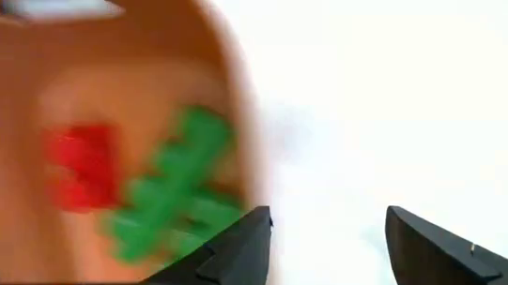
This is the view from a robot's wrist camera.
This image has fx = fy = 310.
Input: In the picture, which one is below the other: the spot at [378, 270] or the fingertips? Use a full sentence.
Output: The spot at [378, 270] appears below the fingertips in the picture.
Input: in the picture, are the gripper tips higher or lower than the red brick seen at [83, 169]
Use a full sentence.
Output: The gripper tips are lower in the picture.
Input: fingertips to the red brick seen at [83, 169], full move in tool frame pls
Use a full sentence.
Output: In the end effector's own frame, reaching the red brick seen at [83, 169] takes a move of 171 millimetres to the left, 25 millimetres down and 115 millimetres forward.
